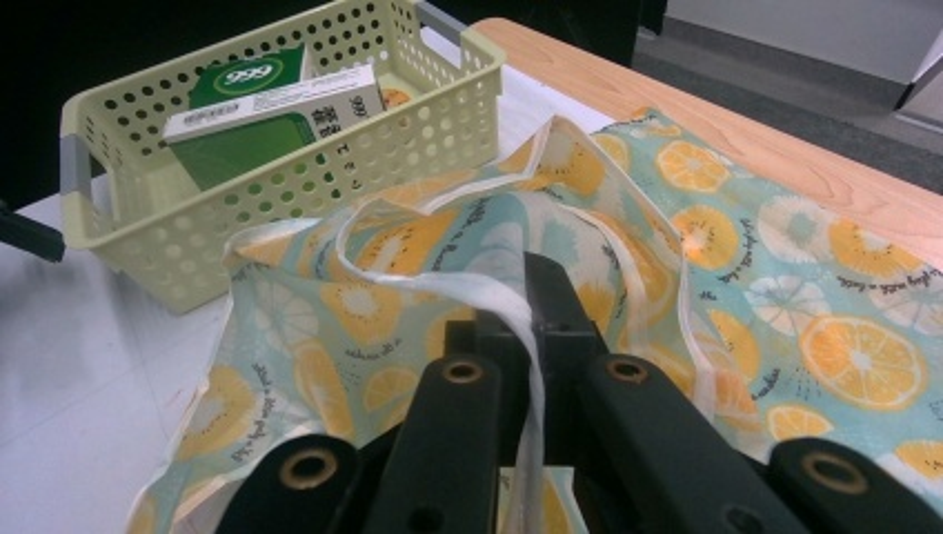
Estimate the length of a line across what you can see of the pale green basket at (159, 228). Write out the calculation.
True size ≈ 28.5 cm
Edges: (62, 227), (500, 69)
Size in pixels = √((500 - 62)² + (227 - 69)²) = 466 px
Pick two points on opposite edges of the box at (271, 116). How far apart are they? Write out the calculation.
True size ≈ 13.8 cm
Edges: (178, 157), (372, 72)
Size in pixels = √((372 - 178)² + (157 - 72)²) = 212 px
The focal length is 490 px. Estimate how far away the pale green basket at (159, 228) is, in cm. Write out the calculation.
Depth = focal length × true size / size in pixels = 490 × 28.5 / 466 = 30.0 cm
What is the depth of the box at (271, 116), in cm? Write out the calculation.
Depth = focal length × true size / size in pixels = 490 × 13.8 / 212 = 31.9 cm
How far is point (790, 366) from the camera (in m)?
0.25
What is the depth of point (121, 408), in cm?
29.0
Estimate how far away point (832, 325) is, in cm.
25.2
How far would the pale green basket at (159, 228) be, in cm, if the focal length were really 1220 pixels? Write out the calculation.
Depth = focal length × true size / size in pixels = 1220 × 28.5 / 466 = 74.6 cm
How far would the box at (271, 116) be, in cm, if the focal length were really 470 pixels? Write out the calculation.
Depth = focal length × true size / size in pixels = 470 × 13.8 / 212 = 30.6 cm
